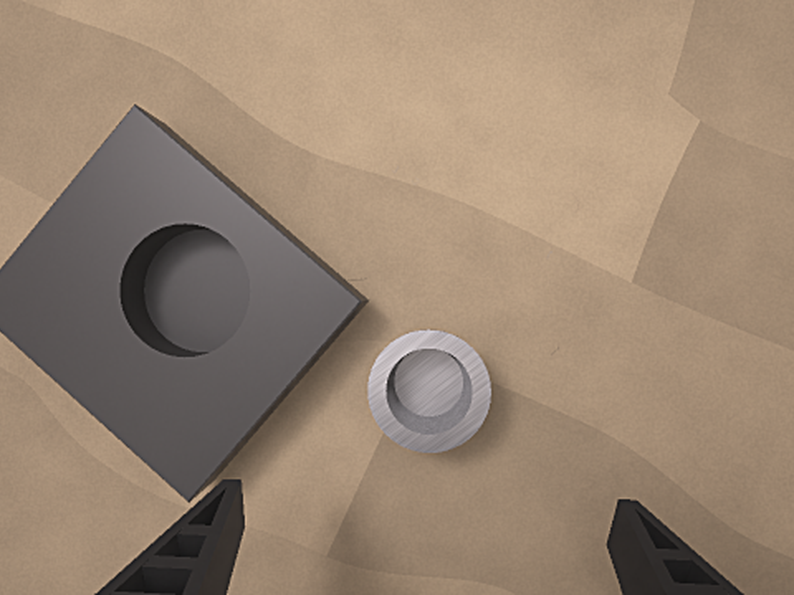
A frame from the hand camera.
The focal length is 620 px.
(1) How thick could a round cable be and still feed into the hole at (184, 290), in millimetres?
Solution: 34 millimetres
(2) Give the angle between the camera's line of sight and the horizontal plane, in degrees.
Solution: 87 deg
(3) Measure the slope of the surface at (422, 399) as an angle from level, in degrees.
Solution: 0 deg
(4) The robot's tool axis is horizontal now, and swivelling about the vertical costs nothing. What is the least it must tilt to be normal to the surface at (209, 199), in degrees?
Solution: 90 deg
